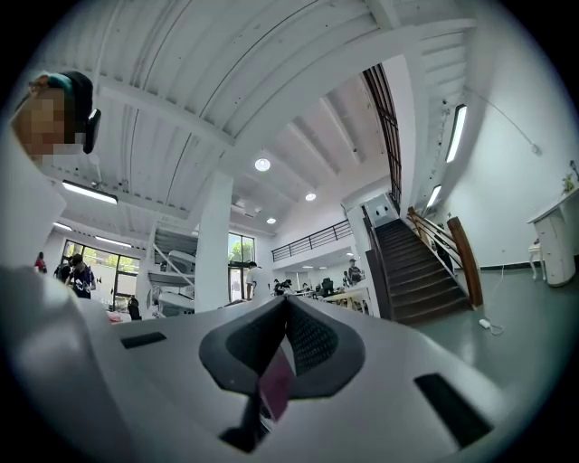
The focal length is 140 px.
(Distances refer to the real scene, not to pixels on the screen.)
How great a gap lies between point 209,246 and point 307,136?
5775mm

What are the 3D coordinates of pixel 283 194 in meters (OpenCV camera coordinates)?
(-0.302, -1.975, 7.595)

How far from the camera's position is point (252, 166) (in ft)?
18.197

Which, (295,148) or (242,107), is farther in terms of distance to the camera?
(295,148)

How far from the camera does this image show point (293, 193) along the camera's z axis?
26.107ft

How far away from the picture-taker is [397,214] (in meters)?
5.210

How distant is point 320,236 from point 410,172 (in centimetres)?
524.9

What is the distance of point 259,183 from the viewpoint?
6.376 m

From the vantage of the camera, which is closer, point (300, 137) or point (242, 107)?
point (242, 107)

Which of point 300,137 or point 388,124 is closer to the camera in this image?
point 388,124

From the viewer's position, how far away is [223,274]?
1.149 meters

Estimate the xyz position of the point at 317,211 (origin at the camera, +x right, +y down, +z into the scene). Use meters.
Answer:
(1.636, -1.048, 7.567)

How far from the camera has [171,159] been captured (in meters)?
1.413

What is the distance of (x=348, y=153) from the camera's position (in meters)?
6.034

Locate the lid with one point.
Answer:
(276, 384)

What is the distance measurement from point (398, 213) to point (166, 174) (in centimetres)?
717.0

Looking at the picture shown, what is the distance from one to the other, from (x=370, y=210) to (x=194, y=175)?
7979 mm

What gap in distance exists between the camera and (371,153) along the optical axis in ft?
19.398
